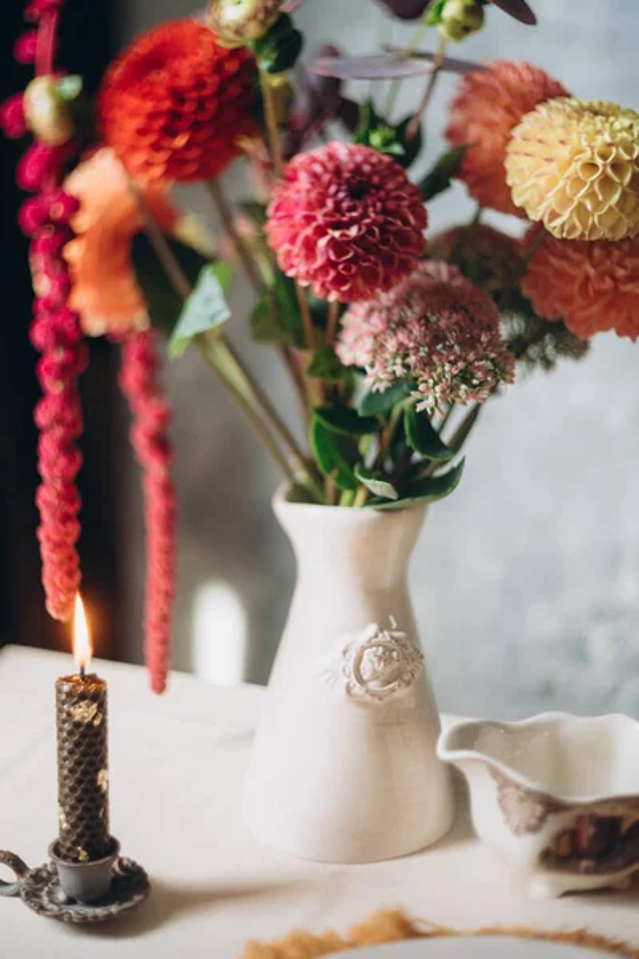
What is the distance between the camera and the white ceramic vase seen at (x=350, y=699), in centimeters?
94.1
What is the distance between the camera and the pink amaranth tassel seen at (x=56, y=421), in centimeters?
94.1
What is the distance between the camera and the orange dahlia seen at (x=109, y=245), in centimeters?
97.2
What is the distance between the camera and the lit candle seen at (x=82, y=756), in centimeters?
87.8
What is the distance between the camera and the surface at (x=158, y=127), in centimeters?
87.5
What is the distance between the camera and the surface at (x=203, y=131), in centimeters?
88.5
